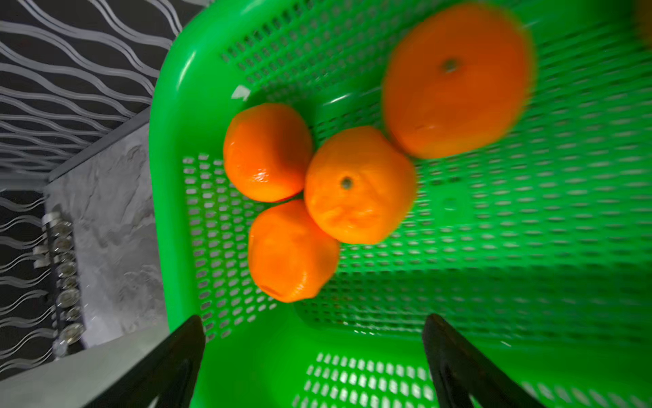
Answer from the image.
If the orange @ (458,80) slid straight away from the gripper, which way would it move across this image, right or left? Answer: Right
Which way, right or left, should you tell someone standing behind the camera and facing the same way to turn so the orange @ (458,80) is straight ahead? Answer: Right
